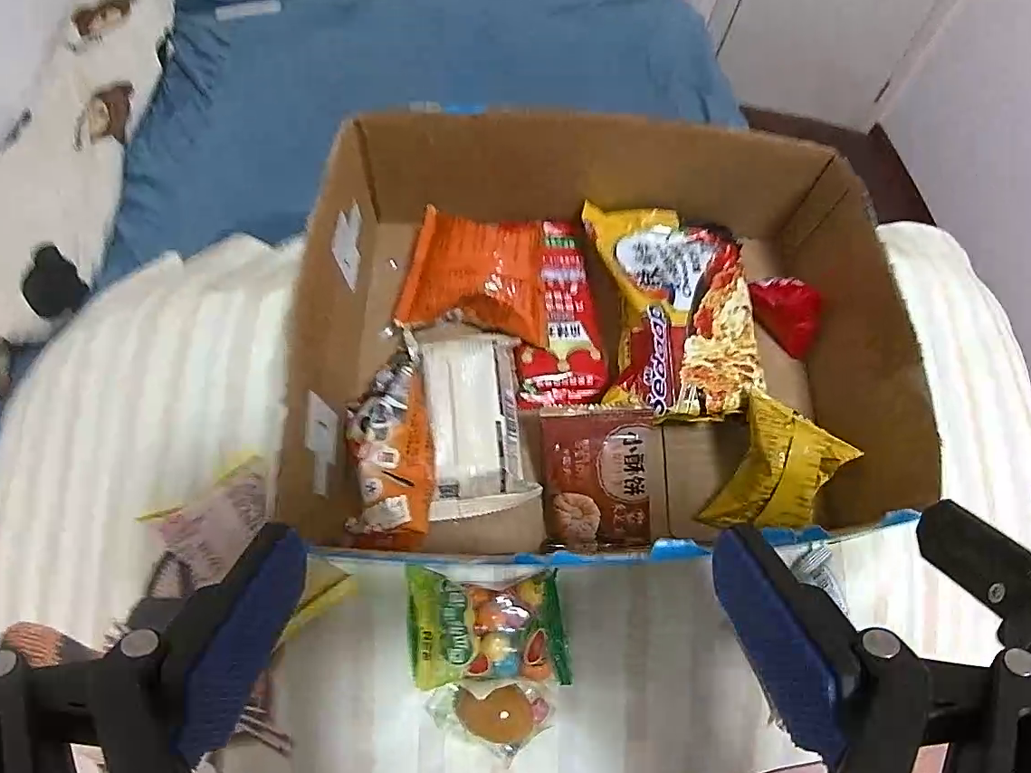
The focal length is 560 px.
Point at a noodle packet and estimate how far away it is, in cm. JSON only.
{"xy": [691, 346], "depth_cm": 32.5}
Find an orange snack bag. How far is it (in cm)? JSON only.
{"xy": [474, 272], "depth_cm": 33.3}
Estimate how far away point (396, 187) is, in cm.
35.8
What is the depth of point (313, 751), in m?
0.251
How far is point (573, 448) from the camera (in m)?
0.309
